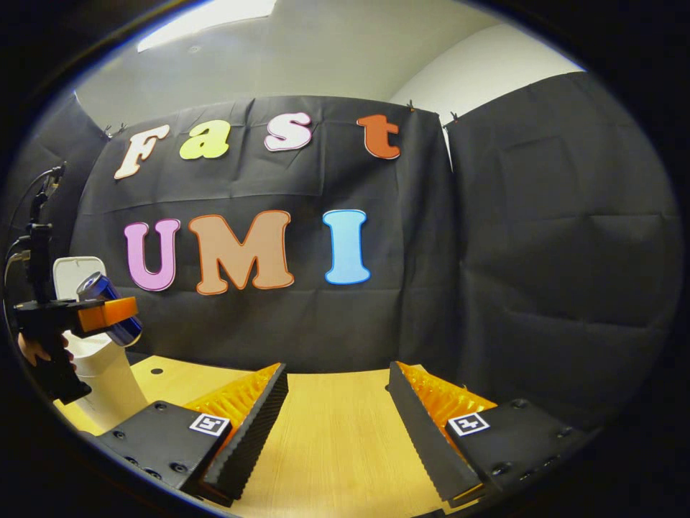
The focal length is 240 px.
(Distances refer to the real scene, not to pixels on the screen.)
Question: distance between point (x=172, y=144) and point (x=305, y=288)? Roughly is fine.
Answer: around 39 in

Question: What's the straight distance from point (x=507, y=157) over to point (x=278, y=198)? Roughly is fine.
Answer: around 34 in

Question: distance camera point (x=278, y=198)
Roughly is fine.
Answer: around 31 in

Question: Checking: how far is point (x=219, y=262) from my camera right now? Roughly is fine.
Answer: around 30 in

